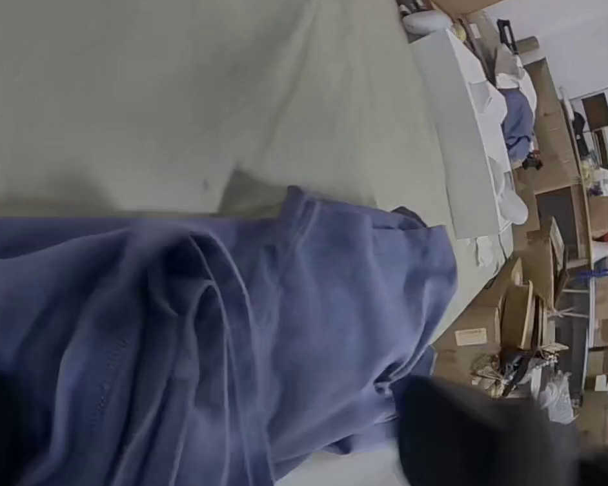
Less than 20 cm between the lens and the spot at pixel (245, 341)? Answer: Yes.
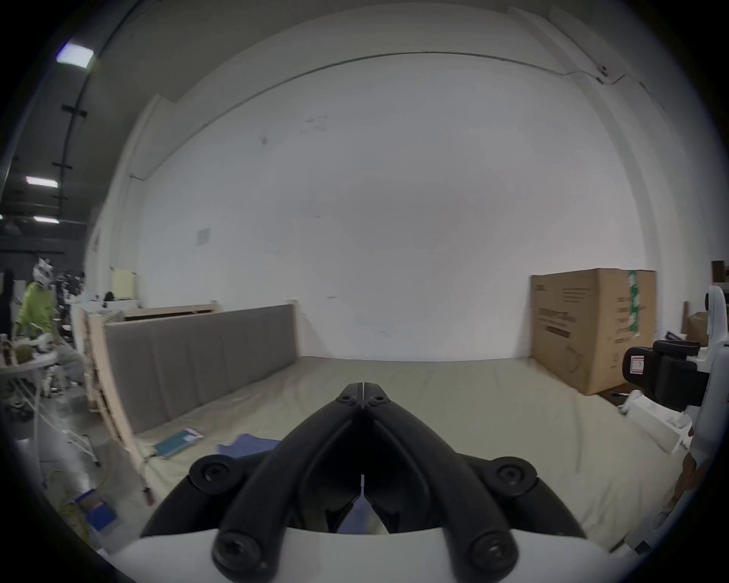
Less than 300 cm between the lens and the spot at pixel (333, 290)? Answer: Yes.
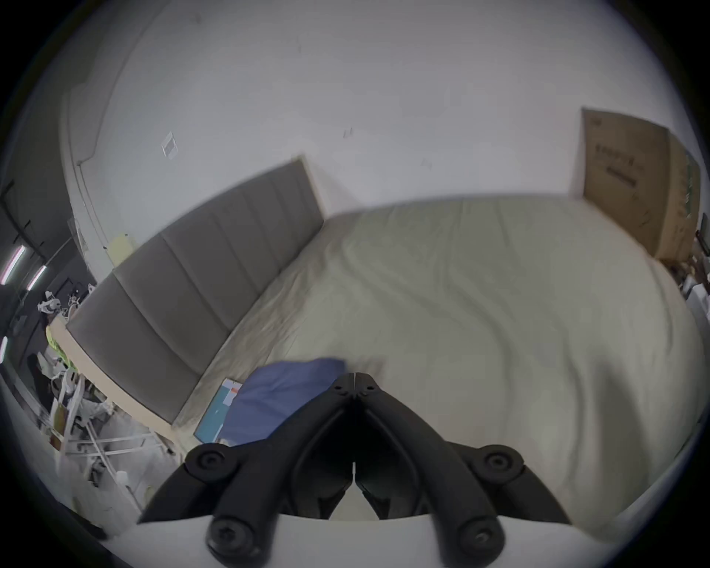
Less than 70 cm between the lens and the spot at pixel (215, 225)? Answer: Yes.
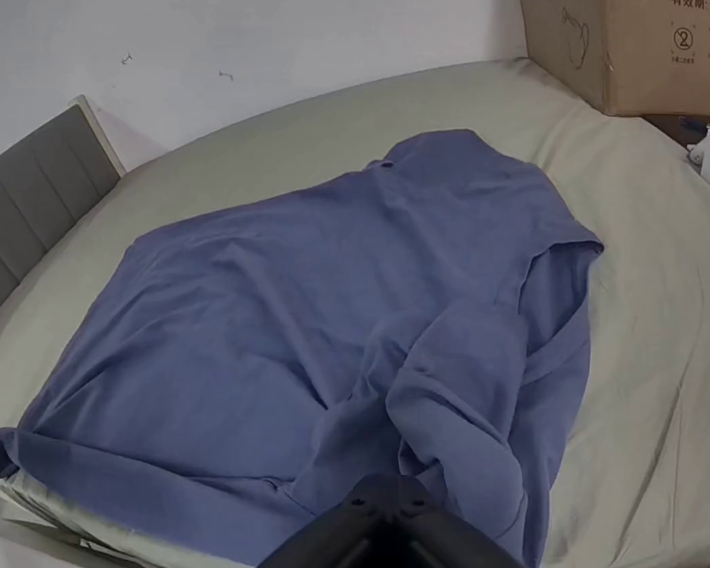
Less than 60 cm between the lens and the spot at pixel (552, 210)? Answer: Yes.
